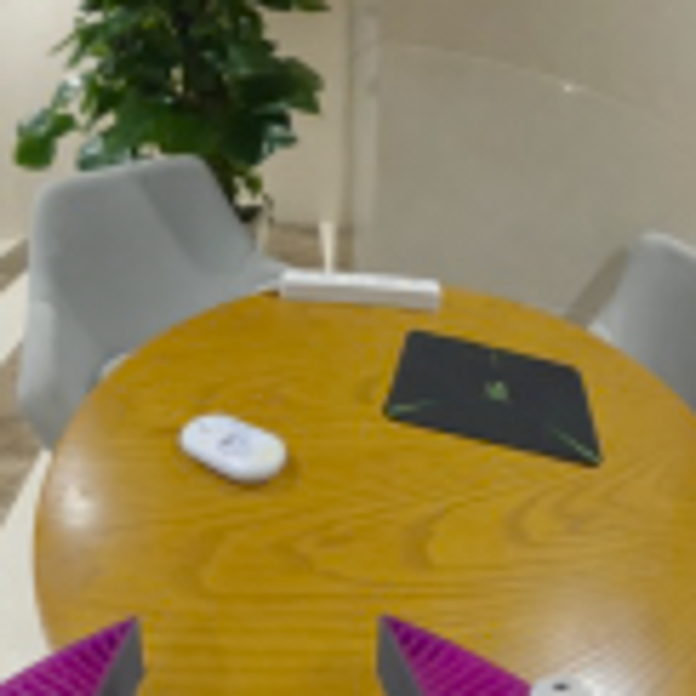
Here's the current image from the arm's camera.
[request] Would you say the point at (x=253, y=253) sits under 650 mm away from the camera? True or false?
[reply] False.
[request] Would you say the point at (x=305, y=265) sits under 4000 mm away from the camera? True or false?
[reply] True.
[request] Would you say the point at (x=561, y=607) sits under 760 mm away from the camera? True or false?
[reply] True.
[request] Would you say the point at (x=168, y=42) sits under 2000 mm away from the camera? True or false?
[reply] True.
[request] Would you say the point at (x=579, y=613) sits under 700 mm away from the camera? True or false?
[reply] True.
